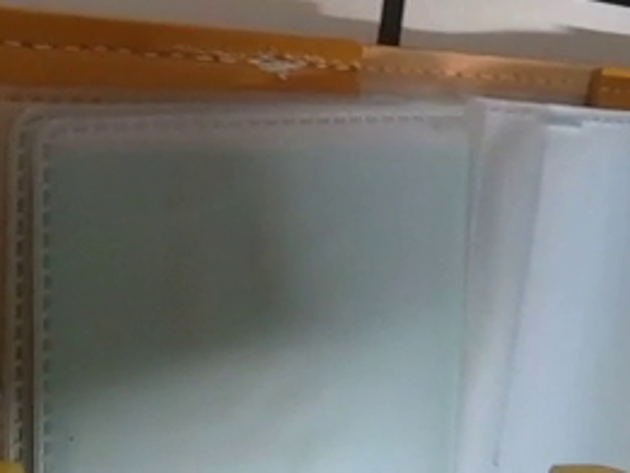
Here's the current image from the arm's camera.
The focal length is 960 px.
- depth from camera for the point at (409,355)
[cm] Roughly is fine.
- 12 centimeters, roughly.
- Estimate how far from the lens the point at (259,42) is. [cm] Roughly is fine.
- 10 centimeters or so.
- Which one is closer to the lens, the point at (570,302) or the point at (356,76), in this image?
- The point at (356,76) is nearer.
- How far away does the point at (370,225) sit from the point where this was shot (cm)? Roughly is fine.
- Close to 11 centimeters.
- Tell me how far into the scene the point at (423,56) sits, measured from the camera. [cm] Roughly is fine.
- Estimated at 12 centimeters.
